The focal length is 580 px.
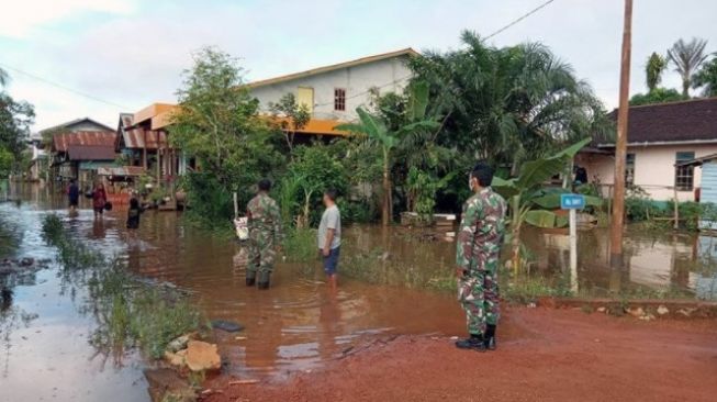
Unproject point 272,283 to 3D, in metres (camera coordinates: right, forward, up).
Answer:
(-1.36, 9.23, -1.31)

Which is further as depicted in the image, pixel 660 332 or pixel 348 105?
pixel 348 105

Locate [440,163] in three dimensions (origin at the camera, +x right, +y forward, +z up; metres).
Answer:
(2.73, 19.36, 1.26)

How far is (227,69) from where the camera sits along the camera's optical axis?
17.6 metres

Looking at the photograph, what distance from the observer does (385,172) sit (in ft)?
61.2

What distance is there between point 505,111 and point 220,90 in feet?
31.5

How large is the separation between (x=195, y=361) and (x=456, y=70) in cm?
1630

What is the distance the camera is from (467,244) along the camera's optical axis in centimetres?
580

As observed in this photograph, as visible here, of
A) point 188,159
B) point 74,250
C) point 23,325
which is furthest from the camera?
point 188,159

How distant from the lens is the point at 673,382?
16.2 ft

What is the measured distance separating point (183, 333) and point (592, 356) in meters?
4.12

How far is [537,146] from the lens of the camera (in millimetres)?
20297

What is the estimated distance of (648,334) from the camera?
6777 millimetres

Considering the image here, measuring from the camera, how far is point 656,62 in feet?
130

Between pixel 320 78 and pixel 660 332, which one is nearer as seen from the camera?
pixel 660 332

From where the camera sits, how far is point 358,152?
19656mm

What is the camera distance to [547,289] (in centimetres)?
852

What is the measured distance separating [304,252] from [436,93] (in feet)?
34.2

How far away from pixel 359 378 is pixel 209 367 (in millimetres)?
1330

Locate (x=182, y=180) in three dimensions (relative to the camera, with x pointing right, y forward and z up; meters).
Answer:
(-5.76, 19.12, 0.67)

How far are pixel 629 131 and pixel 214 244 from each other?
19261mm

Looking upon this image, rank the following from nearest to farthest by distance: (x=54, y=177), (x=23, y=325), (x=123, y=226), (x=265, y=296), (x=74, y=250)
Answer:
(x=23, y=325) → (x=265, y=296) → (x=74, y=250) → (x=123, y=226) → (x=54, y=177)

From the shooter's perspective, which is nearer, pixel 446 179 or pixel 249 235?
pixel 249 235
